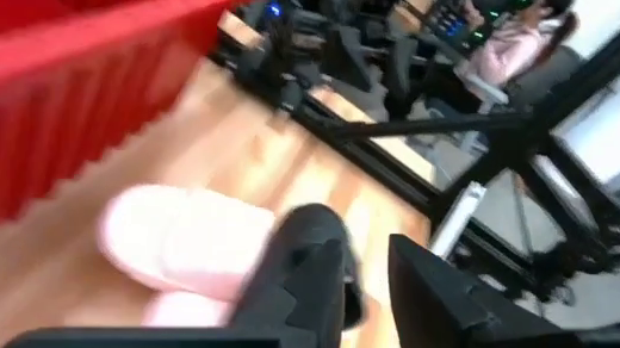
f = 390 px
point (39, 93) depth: 222 millimetres
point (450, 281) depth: 73 millimetres
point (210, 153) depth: 501 millimetres
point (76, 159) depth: 354 millimetres
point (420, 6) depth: 2015 millimetres
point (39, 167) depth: 301 millimetres
